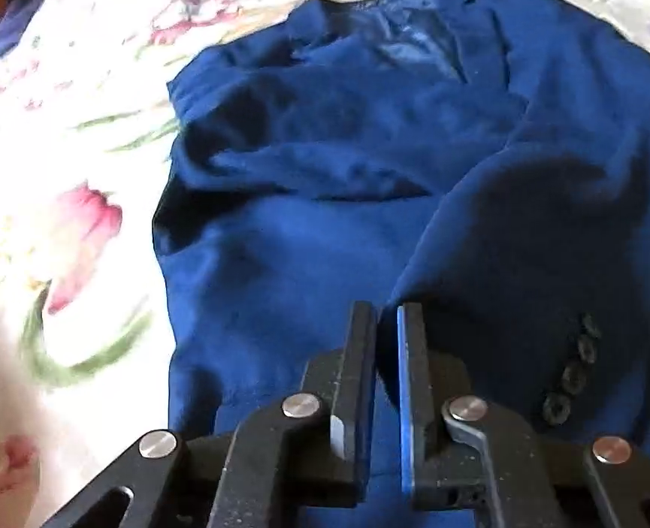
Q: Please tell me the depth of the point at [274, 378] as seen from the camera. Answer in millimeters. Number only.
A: 206
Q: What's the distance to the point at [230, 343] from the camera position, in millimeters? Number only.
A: 218
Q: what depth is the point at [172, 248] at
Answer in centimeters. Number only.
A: 27.1
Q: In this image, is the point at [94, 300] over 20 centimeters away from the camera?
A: yes
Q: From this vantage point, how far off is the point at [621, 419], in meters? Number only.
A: 0.161
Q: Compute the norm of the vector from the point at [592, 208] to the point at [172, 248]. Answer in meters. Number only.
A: 0.240
